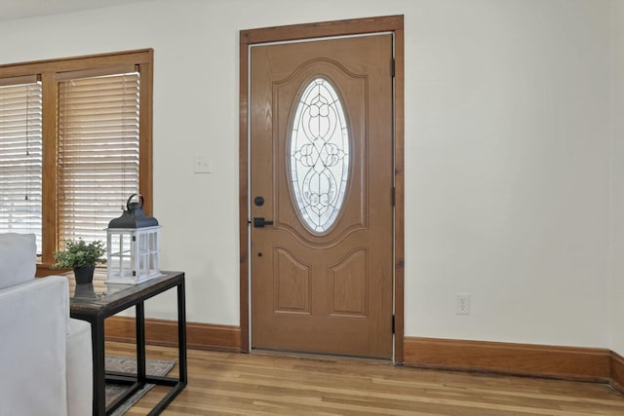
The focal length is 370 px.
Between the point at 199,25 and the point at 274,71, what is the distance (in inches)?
26.3

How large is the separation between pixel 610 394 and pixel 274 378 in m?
1.88

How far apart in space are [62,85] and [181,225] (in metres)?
1.53

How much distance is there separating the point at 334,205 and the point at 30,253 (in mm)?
1662

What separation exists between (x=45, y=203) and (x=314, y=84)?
235cm

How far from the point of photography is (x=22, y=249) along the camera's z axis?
1.30 m

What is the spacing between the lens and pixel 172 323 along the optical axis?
2.70 m

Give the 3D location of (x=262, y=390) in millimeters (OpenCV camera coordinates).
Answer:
(-277, 1026, 2072)

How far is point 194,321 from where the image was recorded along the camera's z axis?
8.80ft

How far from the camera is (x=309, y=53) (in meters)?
2.50

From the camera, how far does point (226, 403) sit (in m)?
1.93

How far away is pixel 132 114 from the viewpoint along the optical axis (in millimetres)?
2807

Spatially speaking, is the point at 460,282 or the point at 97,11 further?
the point at 97,11

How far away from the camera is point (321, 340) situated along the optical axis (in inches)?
99.0

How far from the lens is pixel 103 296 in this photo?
61.3 inches

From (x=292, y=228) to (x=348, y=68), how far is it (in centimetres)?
114

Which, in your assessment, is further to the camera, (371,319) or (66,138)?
(66,138)

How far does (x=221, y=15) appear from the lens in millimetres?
2613

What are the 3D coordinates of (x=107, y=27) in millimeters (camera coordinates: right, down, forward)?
(-1554, -1372, 2801)

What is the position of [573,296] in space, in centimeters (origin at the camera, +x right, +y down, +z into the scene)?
(157, 53, 221)
